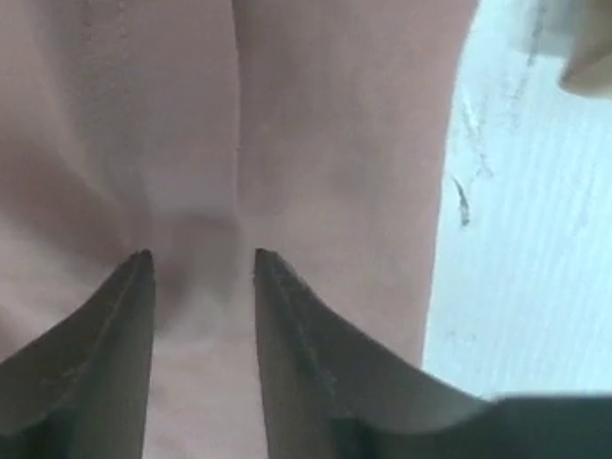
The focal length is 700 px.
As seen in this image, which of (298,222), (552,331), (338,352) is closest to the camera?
(338,352)

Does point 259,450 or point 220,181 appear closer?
point 220,181

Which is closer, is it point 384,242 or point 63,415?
point 63,415

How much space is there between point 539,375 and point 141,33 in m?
0.150

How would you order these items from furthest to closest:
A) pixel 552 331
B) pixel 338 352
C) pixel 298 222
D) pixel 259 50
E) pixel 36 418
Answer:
pixel 552 331 > pixel 298 222 > pixel 259 50 > pixel 338 352 > pixel 36 418

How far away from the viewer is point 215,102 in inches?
5.90

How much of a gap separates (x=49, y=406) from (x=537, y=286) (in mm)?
155

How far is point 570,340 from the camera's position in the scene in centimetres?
20.9

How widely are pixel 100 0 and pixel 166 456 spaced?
0.138m

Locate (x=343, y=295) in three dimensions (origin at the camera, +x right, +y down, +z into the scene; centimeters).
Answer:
(0.9, 1.7, 18.7)

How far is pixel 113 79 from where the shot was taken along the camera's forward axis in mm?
142

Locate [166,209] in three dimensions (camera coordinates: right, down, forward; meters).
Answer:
(-0.033, -0.005, 0.164)

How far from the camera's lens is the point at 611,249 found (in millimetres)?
194

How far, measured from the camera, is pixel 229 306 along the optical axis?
18.5 cm

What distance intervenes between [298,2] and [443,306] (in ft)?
0.314

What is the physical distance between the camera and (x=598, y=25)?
5.62 inches

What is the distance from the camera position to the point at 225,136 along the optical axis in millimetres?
154

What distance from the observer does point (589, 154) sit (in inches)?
7.02

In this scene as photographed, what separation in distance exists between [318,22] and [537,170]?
70 millimetres

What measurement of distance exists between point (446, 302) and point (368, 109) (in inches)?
2.59

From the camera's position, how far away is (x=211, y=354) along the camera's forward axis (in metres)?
0.194

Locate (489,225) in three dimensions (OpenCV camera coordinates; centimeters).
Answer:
(4.6, -0.1, 18.7)

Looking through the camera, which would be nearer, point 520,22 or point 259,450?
point 520,22
